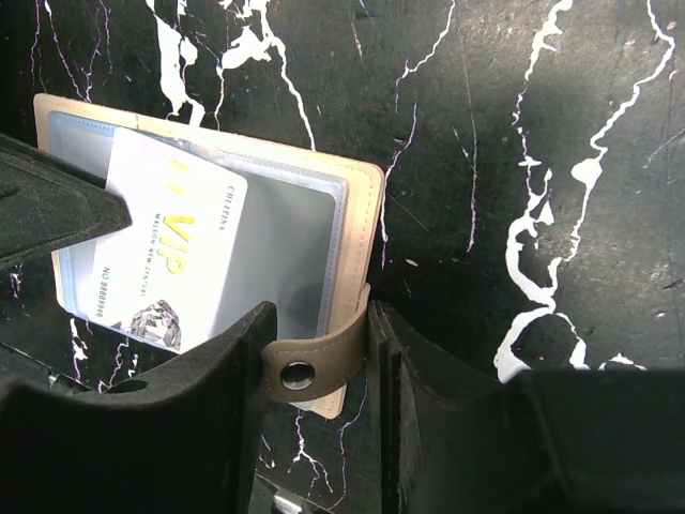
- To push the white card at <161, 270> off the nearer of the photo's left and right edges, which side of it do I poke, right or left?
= right
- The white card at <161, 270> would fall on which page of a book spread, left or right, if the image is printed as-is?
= left
